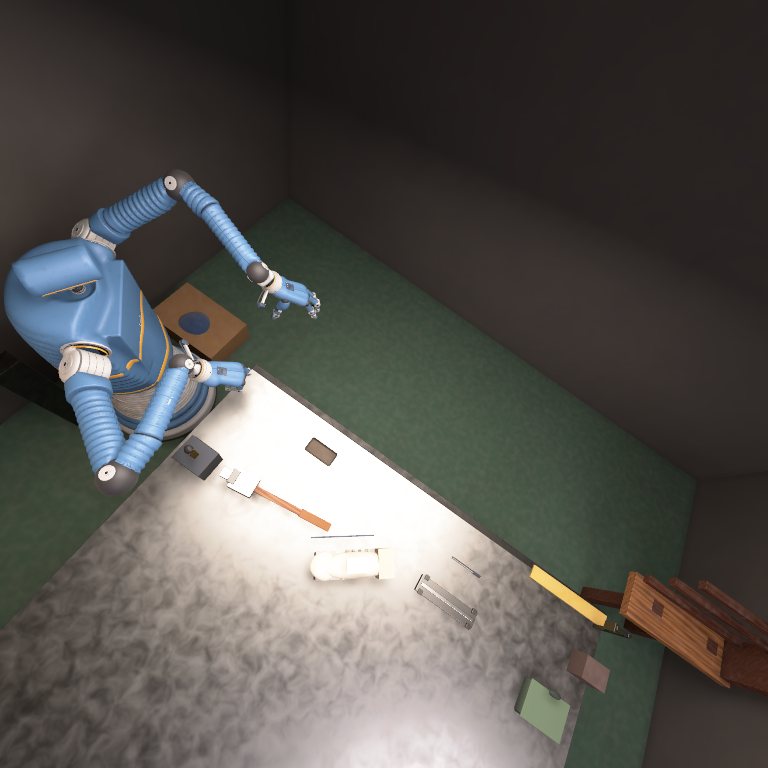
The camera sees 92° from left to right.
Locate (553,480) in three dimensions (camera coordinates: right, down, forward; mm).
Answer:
(1270, 723, 2783)

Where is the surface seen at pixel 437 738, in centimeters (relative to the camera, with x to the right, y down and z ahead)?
(20.0, 132.8, 139.2)

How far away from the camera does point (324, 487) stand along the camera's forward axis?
64.38 inches

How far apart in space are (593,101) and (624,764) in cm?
357.9

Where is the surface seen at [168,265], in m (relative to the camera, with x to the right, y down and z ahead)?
(-1.439, -0.791, 2.480)

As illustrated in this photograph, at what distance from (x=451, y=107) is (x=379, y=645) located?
2595mm

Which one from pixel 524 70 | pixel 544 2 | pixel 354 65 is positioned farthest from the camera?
pixel 354 65

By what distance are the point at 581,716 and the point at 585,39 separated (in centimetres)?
350.8

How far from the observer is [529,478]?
2743 mm

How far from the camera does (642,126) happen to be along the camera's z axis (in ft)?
5.364

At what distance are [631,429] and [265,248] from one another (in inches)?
130.66

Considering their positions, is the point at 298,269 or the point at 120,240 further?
the point at 298,269

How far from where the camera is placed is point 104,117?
1612 mm

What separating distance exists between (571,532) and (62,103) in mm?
3591

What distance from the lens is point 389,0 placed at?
179.1 centimetres

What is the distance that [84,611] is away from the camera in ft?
4.250

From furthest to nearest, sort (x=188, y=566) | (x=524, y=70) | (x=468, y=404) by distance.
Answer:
(x=468, y=404)
(x=524, y=70)
(x=188, y=566)

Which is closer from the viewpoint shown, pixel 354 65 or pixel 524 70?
pixel 524 70

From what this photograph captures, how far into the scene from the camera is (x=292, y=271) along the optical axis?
9.652 feet

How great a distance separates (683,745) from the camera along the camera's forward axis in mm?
2098

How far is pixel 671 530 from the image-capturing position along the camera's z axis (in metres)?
2.856

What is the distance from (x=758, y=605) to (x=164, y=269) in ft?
13.859

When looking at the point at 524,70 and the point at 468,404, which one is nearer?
the point at 524,70
